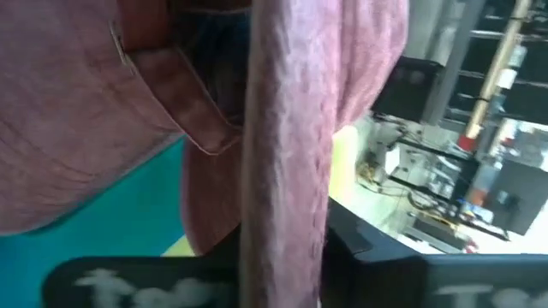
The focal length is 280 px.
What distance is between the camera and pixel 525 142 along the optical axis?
8.160ft

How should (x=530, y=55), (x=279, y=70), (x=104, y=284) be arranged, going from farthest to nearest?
(x=530, y=55) > (x=279, y=70) > (x=104, y=284)

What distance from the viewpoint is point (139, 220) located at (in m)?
0.198

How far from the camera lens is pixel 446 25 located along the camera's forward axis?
91.66 inches

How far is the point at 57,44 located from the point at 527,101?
2.800 meters

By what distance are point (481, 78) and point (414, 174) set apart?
148.9 cm

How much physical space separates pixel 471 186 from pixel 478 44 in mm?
1320

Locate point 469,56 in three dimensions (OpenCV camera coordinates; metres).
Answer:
(1.527, -0.765, 2.140)

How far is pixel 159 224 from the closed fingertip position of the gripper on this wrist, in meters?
0.139

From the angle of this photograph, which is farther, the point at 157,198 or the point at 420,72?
the point at 420,72

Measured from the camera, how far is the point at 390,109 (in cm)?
237.9

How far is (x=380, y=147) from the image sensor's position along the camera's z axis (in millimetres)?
2982

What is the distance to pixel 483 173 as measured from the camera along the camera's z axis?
2.576 metres

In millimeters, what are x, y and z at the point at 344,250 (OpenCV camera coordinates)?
(16, 22, 63)

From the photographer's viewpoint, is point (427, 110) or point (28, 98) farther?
point (427, 110)

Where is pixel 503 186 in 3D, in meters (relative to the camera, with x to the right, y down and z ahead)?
(2.112, 0.285, 2.528)

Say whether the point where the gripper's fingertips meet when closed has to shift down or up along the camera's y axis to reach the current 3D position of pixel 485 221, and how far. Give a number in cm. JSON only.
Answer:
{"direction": "down", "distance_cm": 61.5}

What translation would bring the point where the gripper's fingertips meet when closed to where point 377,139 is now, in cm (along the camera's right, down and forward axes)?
(107.1, -17.8, 278.5)

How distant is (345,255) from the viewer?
2.47 inches

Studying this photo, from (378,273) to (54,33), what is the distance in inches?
4.24

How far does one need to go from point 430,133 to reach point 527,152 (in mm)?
860

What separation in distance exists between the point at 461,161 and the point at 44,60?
3.279 metres

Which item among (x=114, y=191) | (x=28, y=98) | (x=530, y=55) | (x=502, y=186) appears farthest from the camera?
(x=502, y=186)

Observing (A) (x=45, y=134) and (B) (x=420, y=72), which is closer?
(A) (x=45, y=134)

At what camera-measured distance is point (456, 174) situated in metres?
2.824

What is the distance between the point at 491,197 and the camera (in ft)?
8.478

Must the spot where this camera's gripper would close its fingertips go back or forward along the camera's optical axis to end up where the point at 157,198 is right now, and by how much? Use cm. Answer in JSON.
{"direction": "forward", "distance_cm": 9.6}
